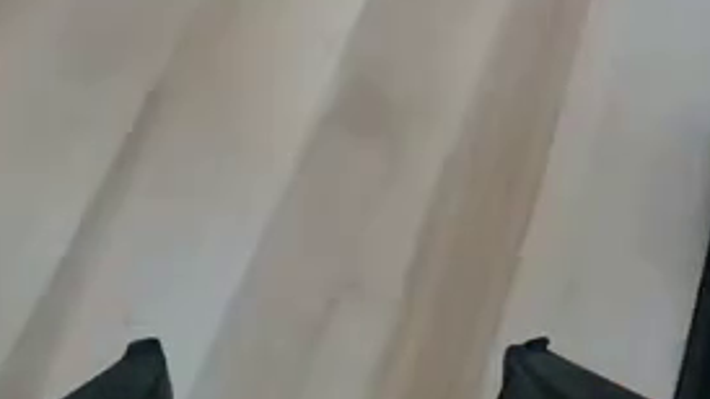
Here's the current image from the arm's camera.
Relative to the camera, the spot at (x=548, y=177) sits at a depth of twenty-eight centimetres.
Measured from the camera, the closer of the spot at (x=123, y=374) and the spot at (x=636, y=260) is the spot at (x=123, y=374).
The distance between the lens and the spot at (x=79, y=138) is twenty-three centimetres.
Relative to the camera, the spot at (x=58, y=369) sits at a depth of twenty-one centimetres.
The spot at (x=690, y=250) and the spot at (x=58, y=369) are twenty-one centimetres apart.
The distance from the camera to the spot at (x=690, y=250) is twenty-nine centimetres.
